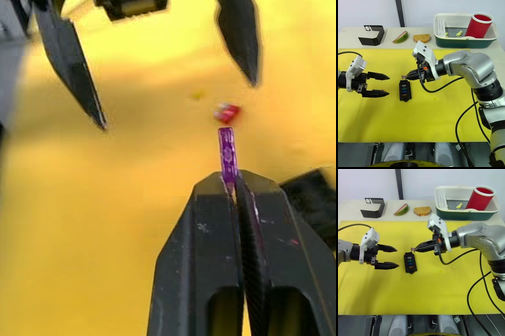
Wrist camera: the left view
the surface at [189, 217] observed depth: 3 inches
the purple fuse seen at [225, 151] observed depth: 4 inches
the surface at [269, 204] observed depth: 3 inches
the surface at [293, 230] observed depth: 3 inches
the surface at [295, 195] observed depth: 8 inches
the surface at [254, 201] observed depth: 3 inches
